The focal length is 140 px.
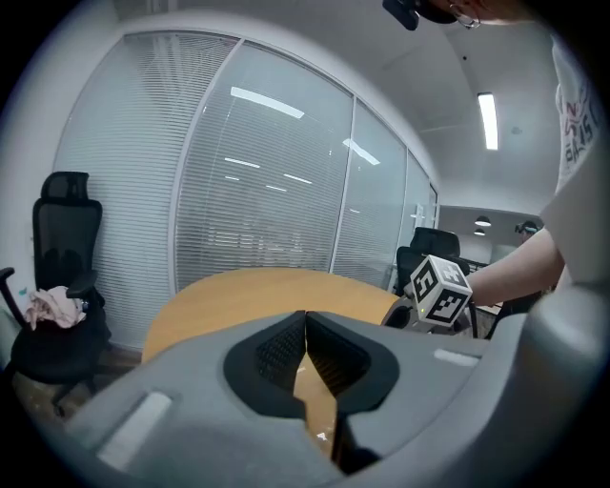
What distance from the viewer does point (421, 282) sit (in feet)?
0.614

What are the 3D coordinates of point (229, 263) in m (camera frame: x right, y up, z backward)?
(-0.458, -0.135, -0.810)

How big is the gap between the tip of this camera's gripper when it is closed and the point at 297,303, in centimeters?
42.7

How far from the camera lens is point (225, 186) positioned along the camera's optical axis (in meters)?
0.727

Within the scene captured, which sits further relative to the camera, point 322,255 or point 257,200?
point 322,255

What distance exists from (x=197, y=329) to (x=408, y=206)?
239.2 centimetres

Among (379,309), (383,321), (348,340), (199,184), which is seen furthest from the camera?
(199,184)

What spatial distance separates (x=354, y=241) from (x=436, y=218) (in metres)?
3.075

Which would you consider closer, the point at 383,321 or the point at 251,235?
the point at 383,321

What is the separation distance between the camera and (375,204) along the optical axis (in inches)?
53.07

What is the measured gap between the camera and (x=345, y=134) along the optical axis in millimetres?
1046

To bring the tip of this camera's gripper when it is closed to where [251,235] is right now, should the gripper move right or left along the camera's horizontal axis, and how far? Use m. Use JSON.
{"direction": "left", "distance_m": 0.334}

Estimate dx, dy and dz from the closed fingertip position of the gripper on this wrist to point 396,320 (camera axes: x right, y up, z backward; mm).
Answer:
(187, -114, -140)

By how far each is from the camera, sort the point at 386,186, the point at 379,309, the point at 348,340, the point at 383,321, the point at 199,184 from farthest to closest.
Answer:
the point at 386,186
the point at 199,184
the point at 379,309
the point at 383,321
the point at 348,340

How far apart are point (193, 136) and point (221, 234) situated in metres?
0.599

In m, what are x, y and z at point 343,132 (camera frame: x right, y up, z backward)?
(0.333, 0.936, -1.033)

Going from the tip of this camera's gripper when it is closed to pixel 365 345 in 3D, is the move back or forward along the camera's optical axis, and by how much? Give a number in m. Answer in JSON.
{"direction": "back", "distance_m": 0.051}

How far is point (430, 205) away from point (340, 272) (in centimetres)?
271.6

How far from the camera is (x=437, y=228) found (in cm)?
287.0

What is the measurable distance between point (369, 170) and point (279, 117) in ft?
3.038

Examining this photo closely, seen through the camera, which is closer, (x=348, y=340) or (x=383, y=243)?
(x=348, y=340)

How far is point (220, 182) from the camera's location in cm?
71.1

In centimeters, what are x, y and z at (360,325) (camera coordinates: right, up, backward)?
(3.5, -5.2, -7.9)

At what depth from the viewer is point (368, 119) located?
3.800 ft

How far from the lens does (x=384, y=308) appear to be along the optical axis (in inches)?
20.87

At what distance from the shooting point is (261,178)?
2.674ft

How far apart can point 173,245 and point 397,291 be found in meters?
1.578
